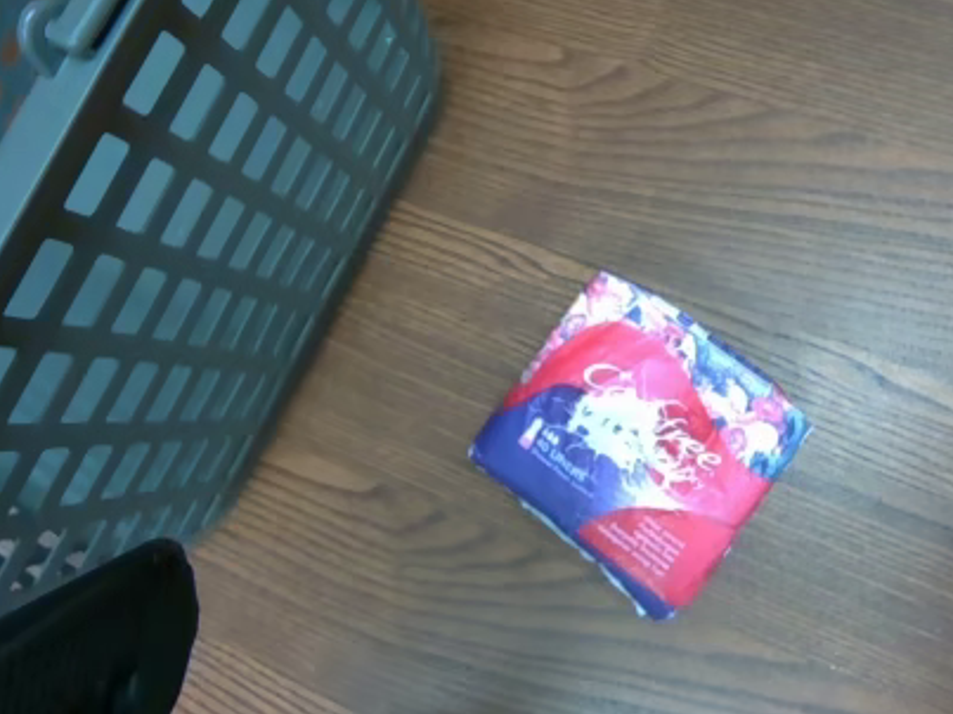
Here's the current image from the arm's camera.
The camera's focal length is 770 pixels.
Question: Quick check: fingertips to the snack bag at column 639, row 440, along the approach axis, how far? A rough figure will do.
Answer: approximately 23 cm

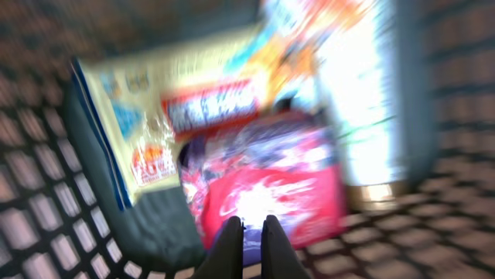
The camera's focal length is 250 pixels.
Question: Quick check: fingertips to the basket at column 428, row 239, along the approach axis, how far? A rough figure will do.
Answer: approximately 8 cm

